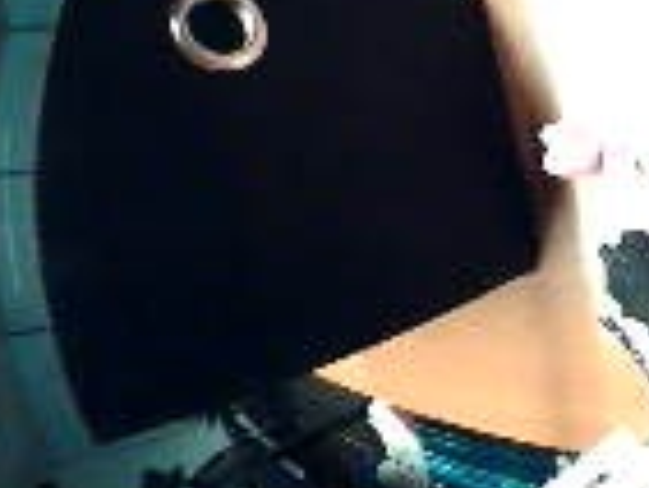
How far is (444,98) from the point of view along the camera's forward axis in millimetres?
193

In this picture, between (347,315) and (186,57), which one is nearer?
(186,57)

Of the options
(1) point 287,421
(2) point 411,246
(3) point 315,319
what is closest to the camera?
(3) point 315,319

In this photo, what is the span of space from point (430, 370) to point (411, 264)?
25.4 centimetres

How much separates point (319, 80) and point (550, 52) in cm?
18.4

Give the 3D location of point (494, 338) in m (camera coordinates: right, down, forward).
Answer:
(0.148, 0.091, 0.286)

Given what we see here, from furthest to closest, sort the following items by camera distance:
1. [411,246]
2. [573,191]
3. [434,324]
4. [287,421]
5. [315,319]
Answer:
[287,421] > [434,324] > [573,191] > [411,246] > [315,319]

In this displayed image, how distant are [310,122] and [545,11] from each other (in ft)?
0.700

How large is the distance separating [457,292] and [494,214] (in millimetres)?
66

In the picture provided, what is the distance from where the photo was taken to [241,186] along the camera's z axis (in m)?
0.130

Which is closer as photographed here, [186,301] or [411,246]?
[186,301]

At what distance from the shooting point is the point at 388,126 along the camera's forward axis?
6.62 inches

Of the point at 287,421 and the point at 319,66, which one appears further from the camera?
the point at 287,421

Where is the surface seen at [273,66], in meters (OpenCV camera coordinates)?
(-0.025, -0.071, 0.139)

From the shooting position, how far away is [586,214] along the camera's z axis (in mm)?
193

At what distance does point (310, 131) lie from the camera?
0.146m

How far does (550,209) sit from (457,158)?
0.094 metres

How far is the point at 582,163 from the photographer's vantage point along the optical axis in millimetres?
152

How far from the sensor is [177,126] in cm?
12.0

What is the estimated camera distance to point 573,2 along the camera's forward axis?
171mm

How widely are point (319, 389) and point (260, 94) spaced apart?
277.6 centimetres

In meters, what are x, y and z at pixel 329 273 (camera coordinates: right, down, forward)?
(0.002, 0.012, 0.145)

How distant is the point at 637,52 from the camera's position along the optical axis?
9.1 cm
